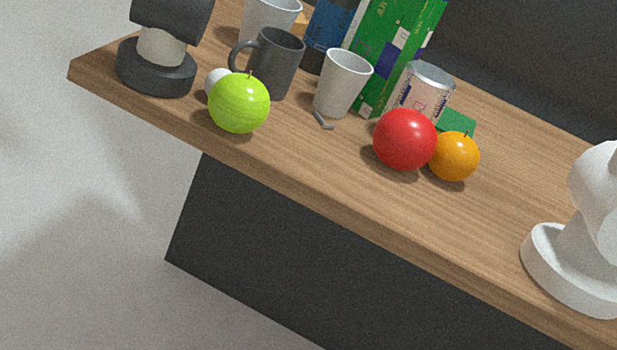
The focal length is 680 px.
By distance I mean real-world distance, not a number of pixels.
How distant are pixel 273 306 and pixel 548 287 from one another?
43.69 inches

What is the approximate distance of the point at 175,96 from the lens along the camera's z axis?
2.704ft

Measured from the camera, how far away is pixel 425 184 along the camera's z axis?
2.941ft

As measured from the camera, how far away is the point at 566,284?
77.1 cm

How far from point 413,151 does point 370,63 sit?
0.587 ft

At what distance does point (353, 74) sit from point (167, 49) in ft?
0.830

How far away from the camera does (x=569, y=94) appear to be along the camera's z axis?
1361 millimetres

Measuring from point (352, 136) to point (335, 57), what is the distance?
0.119 meters

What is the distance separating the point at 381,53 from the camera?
95.6 cm

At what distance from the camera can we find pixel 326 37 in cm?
102.2

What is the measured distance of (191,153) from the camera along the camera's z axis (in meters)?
2.336

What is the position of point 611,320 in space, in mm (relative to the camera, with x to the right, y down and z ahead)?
(350, 168, 796)

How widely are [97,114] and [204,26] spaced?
161.8 cm

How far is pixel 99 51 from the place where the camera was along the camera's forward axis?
855 millimetres

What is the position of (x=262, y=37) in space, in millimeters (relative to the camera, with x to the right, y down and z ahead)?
(-60, -180, 888)

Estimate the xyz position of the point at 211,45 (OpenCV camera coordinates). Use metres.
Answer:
(-0.144, -0.191, 0.999)

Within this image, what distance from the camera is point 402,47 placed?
934 millimetres
